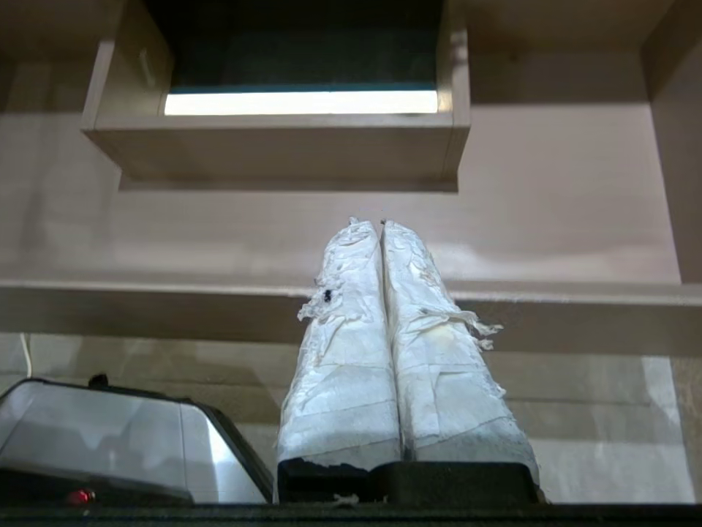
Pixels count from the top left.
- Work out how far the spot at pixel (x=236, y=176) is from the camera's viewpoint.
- 22.5 inches
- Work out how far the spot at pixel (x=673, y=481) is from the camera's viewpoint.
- 26.2 inches
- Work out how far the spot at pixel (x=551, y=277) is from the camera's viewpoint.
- 20.7 inches
